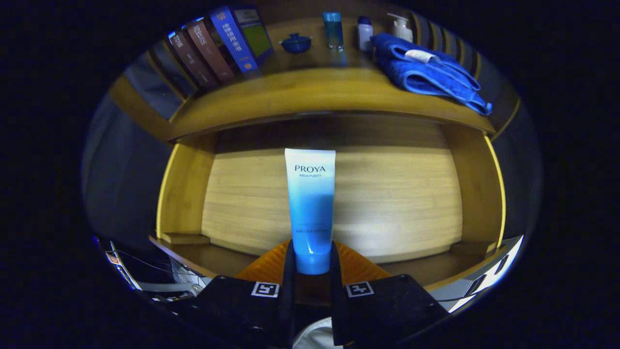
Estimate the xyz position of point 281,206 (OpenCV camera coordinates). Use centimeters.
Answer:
(-5.1, 4.7, 24.5)

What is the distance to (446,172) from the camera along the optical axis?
0.712 ft

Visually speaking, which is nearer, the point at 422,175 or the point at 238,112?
the point at 238,112

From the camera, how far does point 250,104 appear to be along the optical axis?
0.166m

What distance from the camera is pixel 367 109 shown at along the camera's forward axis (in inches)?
5.51

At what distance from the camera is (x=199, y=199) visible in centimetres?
25.5

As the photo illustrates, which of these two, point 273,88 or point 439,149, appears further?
point 439,149

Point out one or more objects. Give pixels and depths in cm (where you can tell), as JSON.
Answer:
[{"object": "small blue lidded bowl", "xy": [296, 42]}, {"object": "open drawer", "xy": [411, 194], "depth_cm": 21.8}, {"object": "tall blue-green bottle", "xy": [333, 30]}, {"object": "folded blue towel", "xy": [426, 70]}, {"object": "countertop", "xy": [310, 94], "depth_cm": 15.8}, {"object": "small white bottle", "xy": [364, 33]}]

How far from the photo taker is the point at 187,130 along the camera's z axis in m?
0.169

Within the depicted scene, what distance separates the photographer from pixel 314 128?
27.6 centimetres

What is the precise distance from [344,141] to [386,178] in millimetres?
101

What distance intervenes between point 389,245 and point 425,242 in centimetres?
6.8

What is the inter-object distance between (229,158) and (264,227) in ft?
0.561

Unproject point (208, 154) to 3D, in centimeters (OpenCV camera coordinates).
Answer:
(-21.7, -6.2, 27.3)

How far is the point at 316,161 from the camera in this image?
4.72 inches

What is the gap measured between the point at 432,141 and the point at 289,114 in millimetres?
275

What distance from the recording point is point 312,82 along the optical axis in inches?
6.58

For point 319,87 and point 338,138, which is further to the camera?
point 338,138
